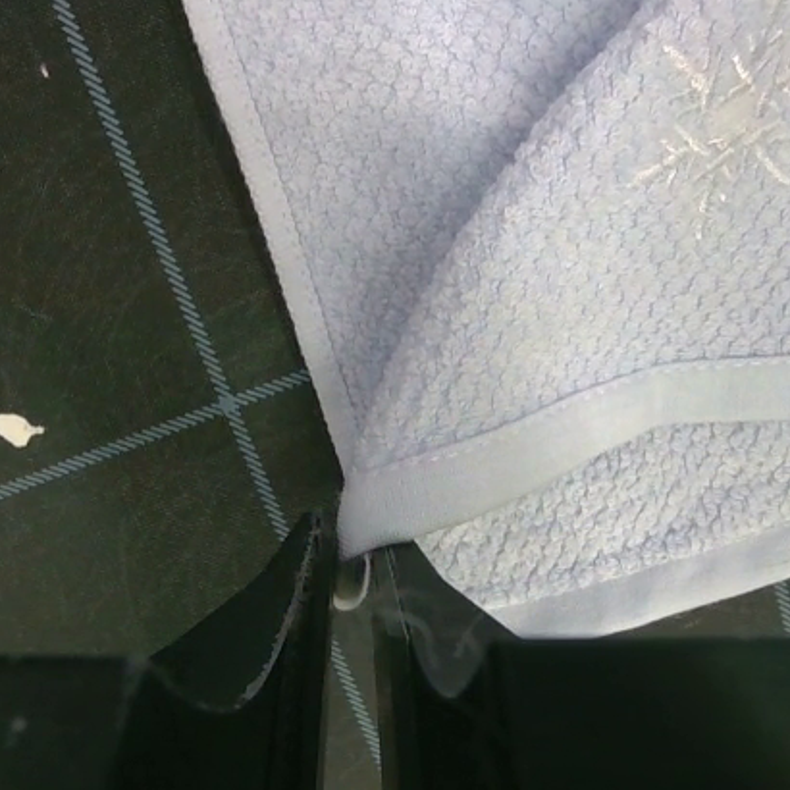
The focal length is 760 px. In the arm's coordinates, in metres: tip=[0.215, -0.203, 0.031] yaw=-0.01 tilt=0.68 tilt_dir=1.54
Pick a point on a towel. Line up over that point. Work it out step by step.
Towel: at (625, 249)
Where the gripper would land: (350, 510)
Error right in the picture ~ 0.054 m
Error up in the picture ~ 0.057 m
Picture right, in the arm's axes = (cos(yaw), sin(yaw)) = (cos(-0.01), sin(-0.01)) = (1.000, -0.010)
Picture up, in the arm's axes = (-sin(yaw), cos(yaw)) = (0.010, 1.000)
Move = error right * picture right + error up * picture up = 0.054 * (1.000, -0.010) + 0.057 * (0.010, 1.000) = (0.055, 0.056) m
Goal = tip + move = (0.215, -0.203) + (0.055, 0.056) = (0.270, -0.147) m
Distance to move = sqrt(0.055**2 + 0.056**2) = 0.078 m
Lined up before the move (within 0.02 m)? 0.078 >= 0.02, so no
